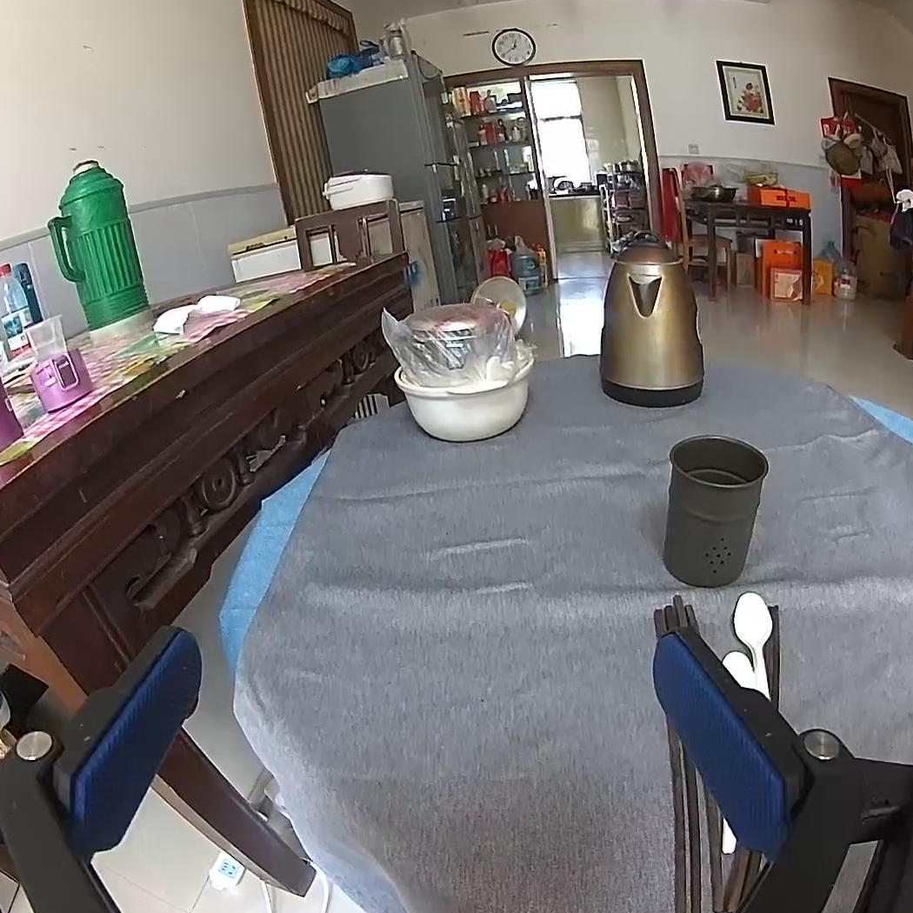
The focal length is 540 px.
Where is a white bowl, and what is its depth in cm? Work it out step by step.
Location: (456, 416)
Endpoints: (407, 406), (527, 400)
Size in the image = √((527 - 407)² + (406 - 400)²) = 120 px
Physical size ≈ 15.7 cm
Depth = focal length × physical size / size in the image = 540 × 15.7 / 120 = 70.7 cm
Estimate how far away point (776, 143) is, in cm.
309.6
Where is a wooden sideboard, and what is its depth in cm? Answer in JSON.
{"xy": [49, 562], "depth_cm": 33.6}
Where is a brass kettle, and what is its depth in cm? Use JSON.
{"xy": [649, 357], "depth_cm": 67.2}
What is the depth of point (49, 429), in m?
0.397
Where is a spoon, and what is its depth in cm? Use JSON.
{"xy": [750, 612], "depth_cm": 36.2}
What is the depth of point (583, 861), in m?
0.235
